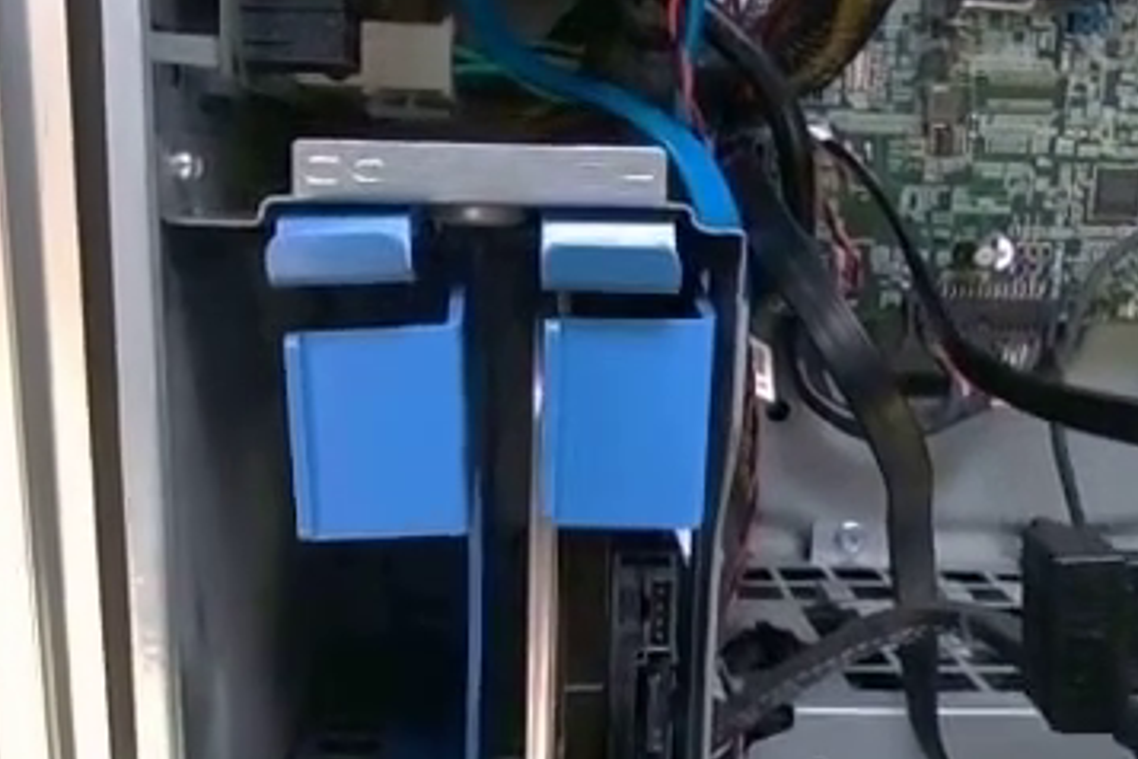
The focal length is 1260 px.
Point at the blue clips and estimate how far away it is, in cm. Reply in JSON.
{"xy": [377, 400], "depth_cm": 15.4}
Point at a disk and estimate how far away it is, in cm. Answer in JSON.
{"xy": [559, 703], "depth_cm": 16.9}
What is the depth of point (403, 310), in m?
0.155
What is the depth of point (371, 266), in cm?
14.7
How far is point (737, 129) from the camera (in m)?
0.210
